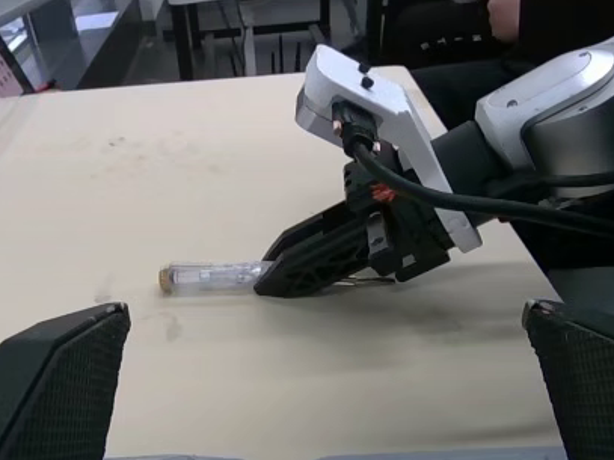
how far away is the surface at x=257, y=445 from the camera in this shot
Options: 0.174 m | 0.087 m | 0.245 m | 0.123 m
0.245 m

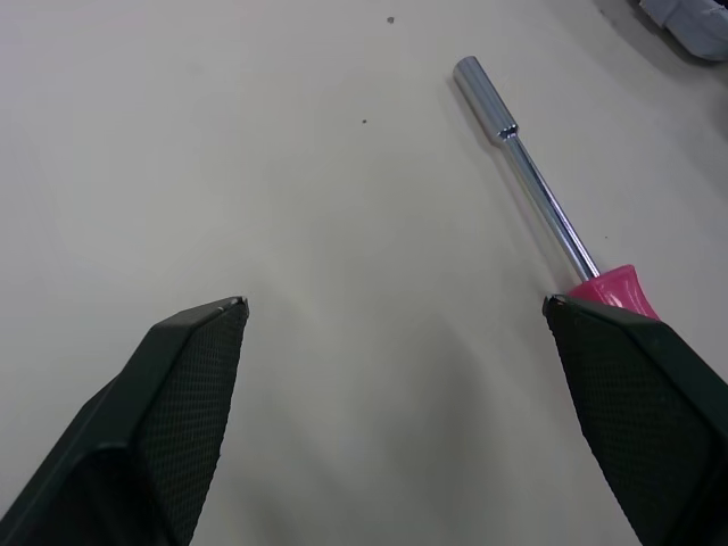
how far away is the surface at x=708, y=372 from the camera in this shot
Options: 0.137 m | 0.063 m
0.063 m

